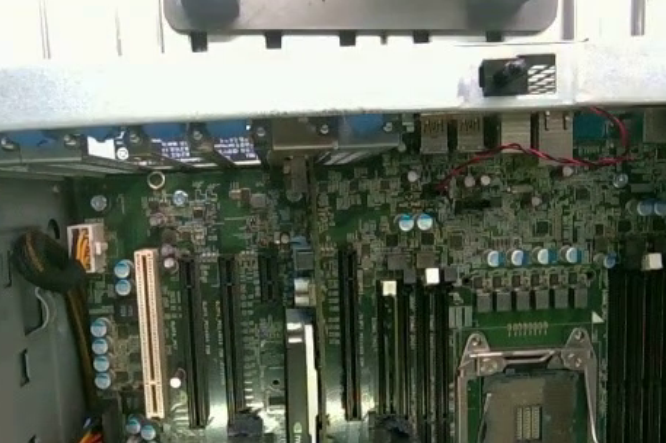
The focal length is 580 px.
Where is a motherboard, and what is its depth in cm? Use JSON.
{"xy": [216, 300], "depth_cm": 30.0}
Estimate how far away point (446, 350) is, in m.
0.302
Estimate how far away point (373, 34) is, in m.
0.305
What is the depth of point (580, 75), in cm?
14.5
